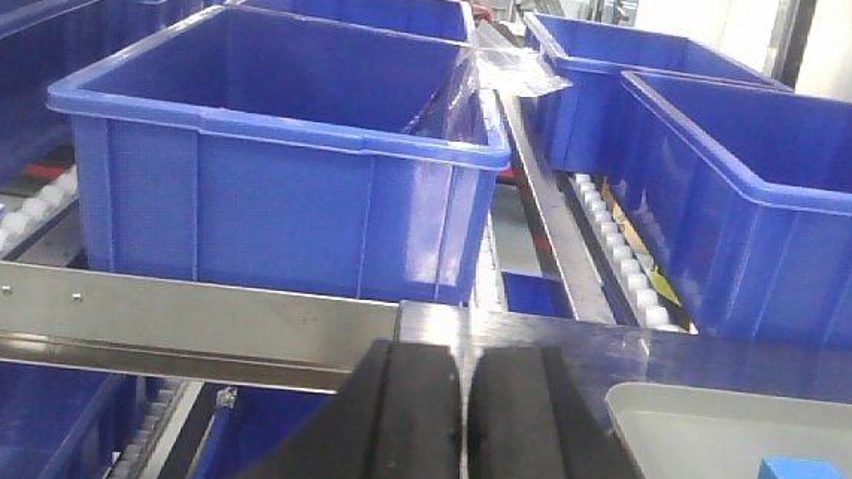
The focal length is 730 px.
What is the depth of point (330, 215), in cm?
60.3
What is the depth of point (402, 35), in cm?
101.4
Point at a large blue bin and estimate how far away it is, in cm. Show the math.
Pixel: (246, 157)
Opposite edges: (75, 128), (493, 173)
Apparent size = √((493 − 75)² + (173 − 128)²) = 420 px
Real size ≈ 32.4 cm
Distance = focal length × real size / apparent size = 730 × 32.4 / 420 = 56.3 cm
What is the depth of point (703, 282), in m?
0.697
